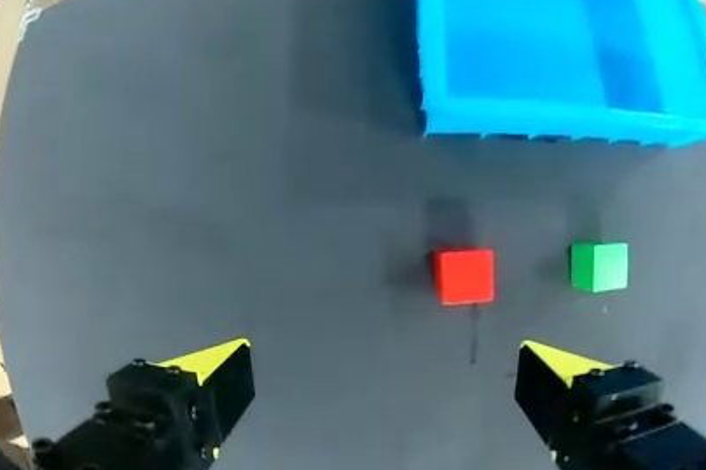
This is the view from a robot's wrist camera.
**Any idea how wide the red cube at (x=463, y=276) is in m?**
about 0.035 meters

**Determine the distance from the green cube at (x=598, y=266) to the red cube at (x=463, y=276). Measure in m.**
about 0.089 meters

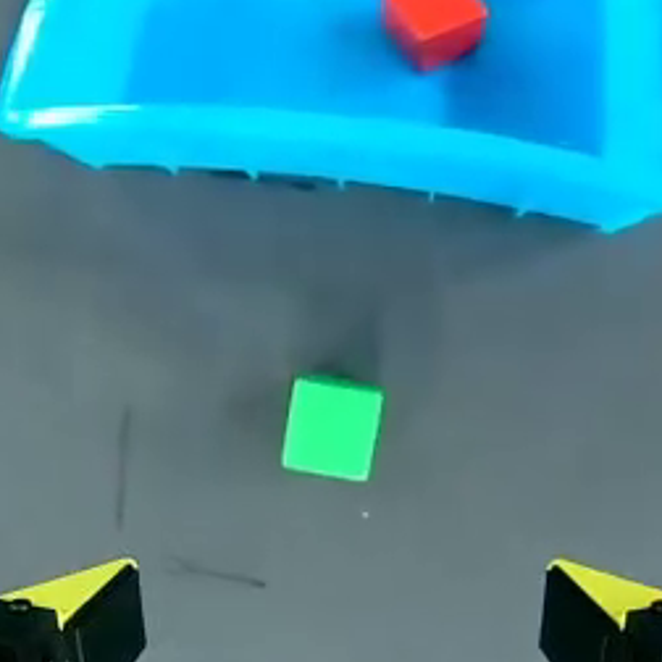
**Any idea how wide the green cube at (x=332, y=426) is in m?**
about 0.032 meters

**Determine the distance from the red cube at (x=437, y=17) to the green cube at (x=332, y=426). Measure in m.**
about 0.150 meters

